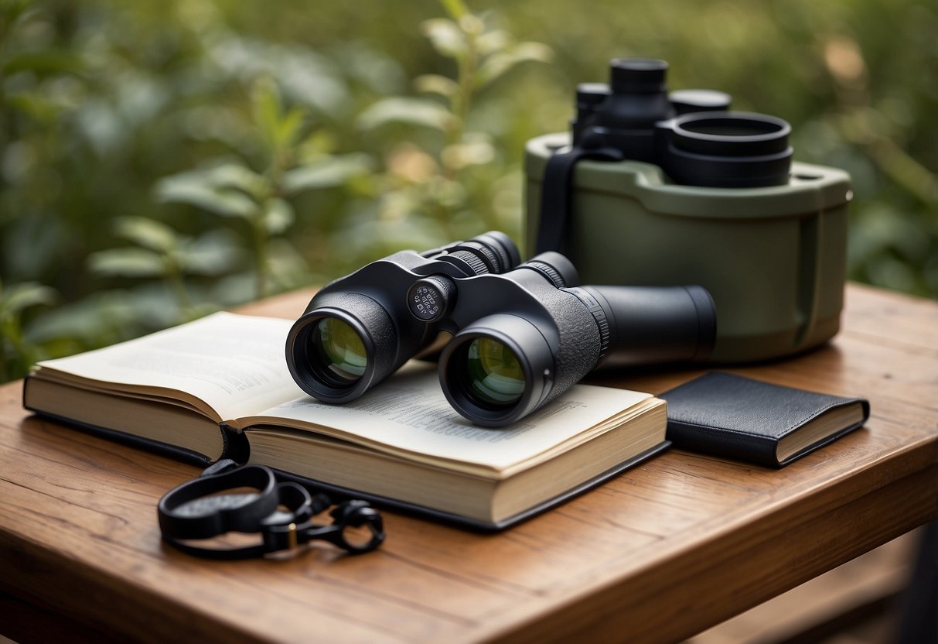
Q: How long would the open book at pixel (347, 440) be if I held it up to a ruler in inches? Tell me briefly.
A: It measures roughly 11.3 in.
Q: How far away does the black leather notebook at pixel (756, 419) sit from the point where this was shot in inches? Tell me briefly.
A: It's 28.7 in away.
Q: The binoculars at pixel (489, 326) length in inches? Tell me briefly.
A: around 7.6 in
